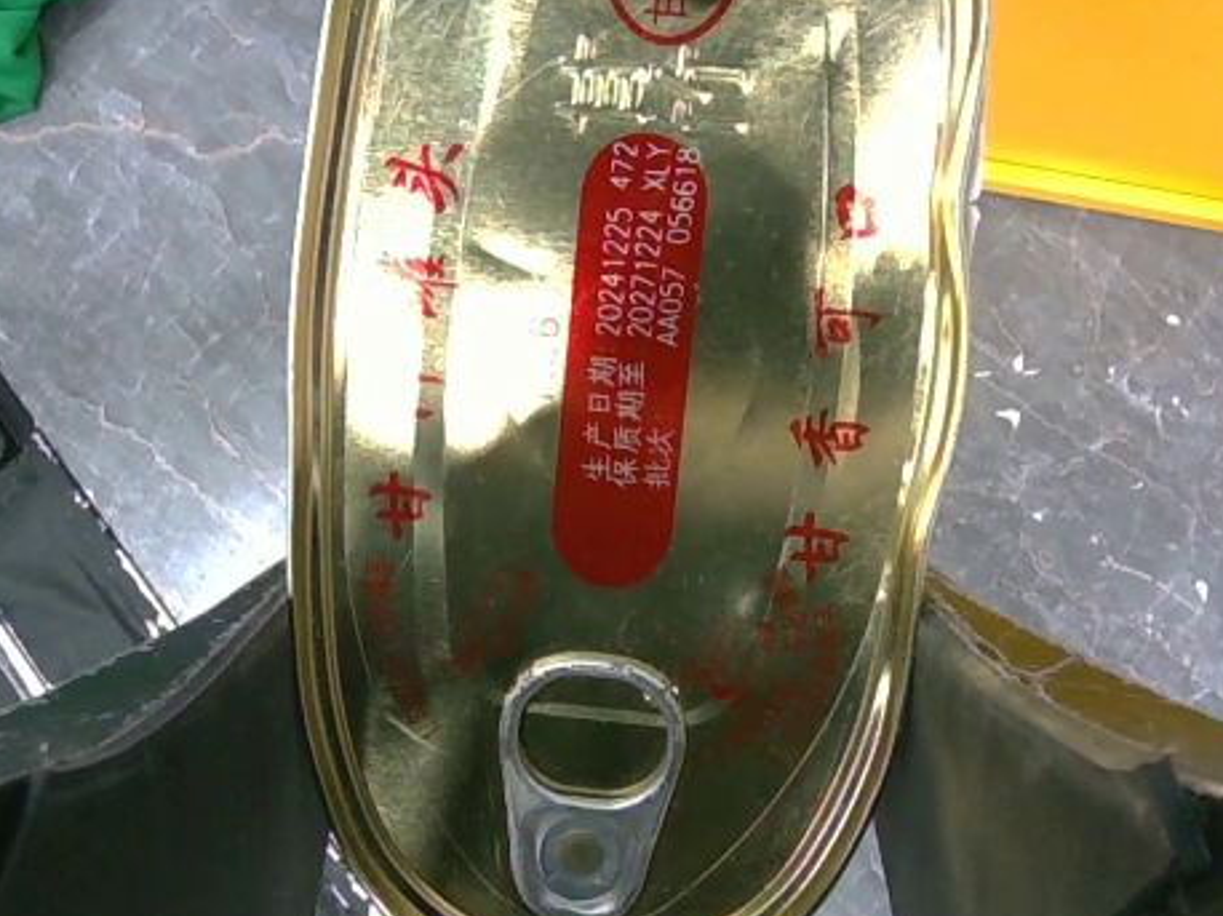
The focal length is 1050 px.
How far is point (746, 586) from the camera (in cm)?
11.5
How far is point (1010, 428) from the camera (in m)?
0.471
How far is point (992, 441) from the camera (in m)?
0.471
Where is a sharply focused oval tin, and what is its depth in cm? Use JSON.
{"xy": [628, 303], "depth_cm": 11.2}
